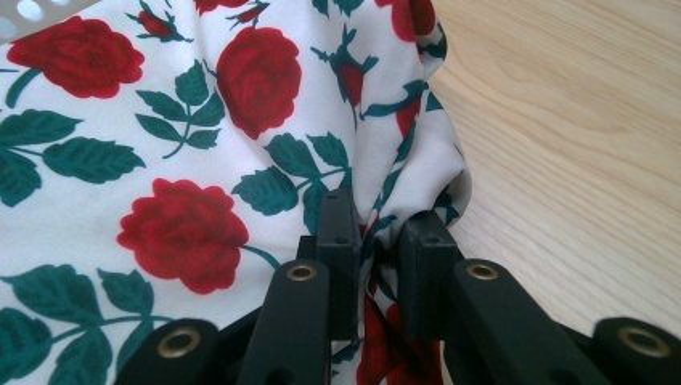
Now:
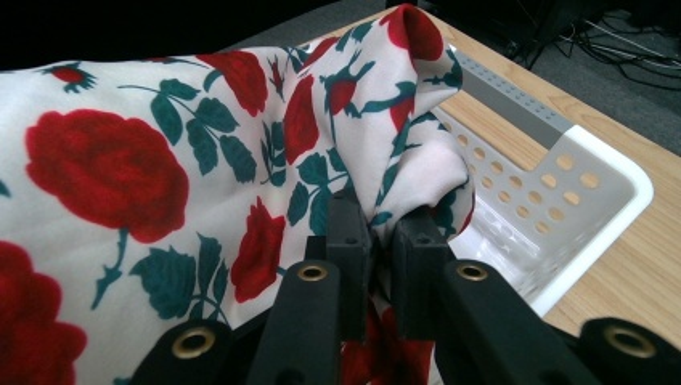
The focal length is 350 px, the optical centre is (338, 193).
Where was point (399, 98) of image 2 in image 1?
moved
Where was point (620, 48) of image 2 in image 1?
out of view
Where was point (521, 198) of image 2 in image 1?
out of view
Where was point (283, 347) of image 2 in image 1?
on the gripper
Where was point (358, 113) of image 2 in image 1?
moved
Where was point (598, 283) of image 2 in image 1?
out of view
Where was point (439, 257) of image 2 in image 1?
on the gripper
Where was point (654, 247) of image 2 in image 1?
out of view
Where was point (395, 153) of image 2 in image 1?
moved
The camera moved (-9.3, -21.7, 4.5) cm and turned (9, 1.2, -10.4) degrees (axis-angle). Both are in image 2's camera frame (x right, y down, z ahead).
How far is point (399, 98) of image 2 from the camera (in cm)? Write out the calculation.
Match in image 1: it moved, so can't triangulate
Depth by eye ~ 8.6 cm
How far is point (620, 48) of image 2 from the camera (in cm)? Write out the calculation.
Match in image 1: out of view, so can't triangulate
Depth by eye ~ 144.9 cm
